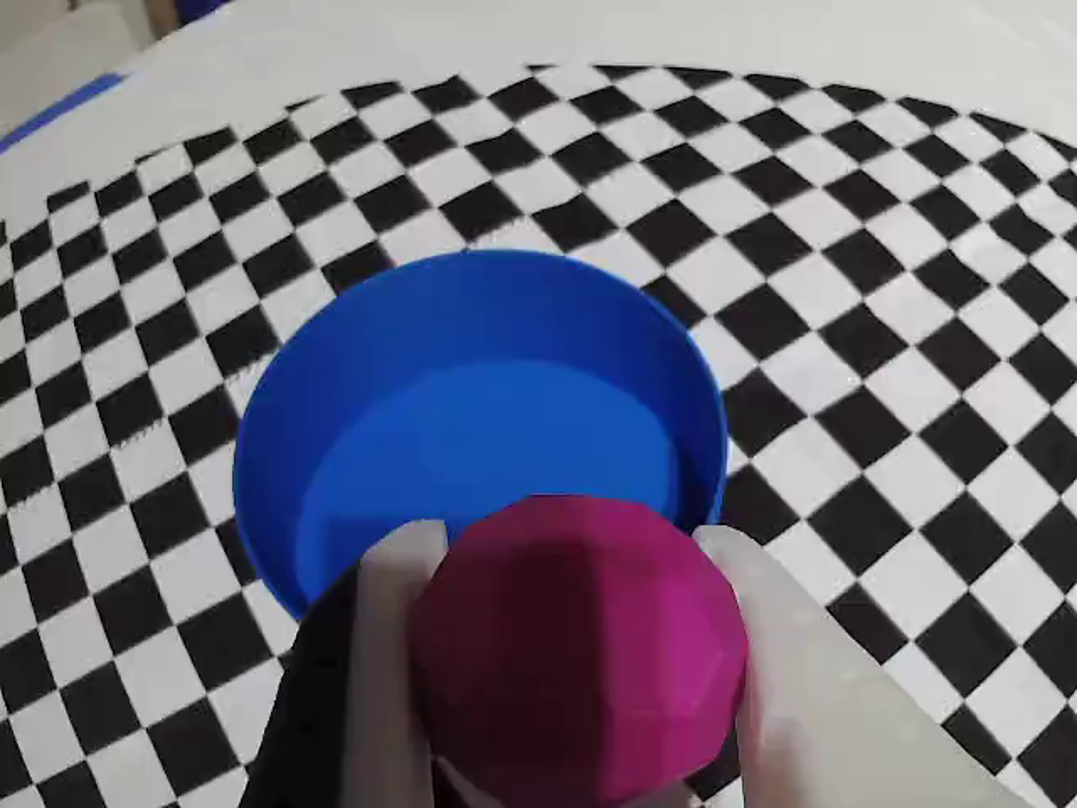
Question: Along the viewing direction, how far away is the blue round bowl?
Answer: 240 mm

